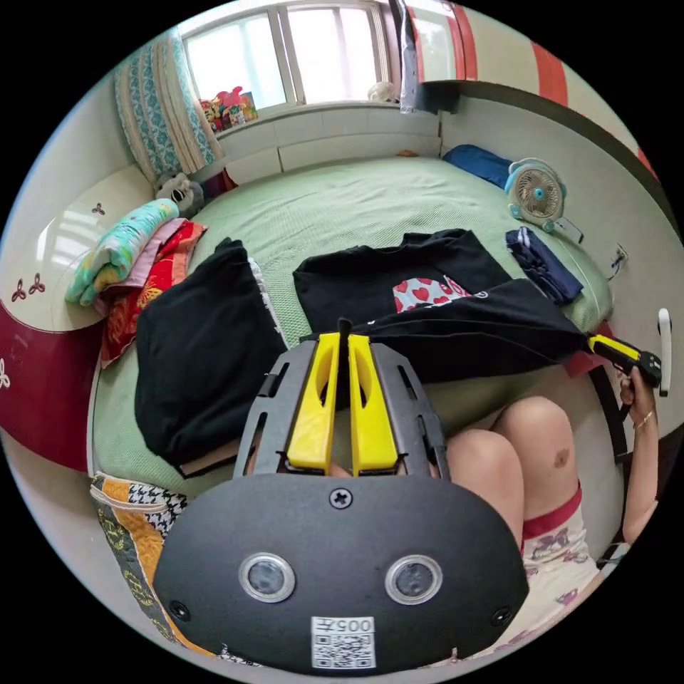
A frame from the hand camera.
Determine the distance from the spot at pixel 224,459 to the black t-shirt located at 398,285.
About 61.7 centimetres, straight-line.

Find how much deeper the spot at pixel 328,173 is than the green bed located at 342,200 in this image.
33.0 centimetres farther.

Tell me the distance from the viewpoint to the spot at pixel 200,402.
I'd estimate 30.0 centimetres.

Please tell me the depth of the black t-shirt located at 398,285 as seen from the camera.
The black t-shirt located at 398,285 sits about 55.6 centimetres away.

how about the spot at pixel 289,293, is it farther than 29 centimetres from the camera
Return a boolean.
True

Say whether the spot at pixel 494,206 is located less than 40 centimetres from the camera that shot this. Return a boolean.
False

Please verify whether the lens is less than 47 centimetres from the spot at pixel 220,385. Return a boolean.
True

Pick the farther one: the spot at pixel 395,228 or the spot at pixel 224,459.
It would be the spot at pixel 395,228.

